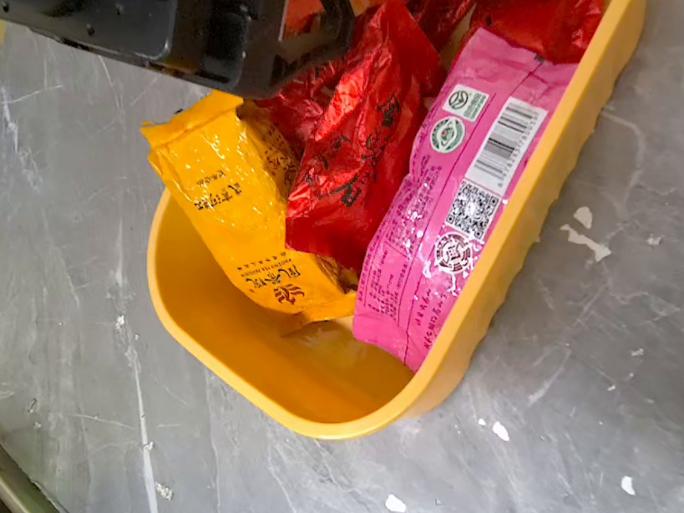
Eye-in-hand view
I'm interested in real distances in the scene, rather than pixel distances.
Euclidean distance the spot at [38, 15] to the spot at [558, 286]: 208 mm
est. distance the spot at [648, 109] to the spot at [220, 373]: 212 mm
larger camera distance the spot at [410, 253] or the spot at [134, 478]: The spot at [134, 478]
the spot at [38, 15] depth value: 174 mm
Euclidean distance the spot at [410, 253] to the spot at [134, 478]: 223 mm
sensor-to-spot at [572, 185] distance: 257 mm
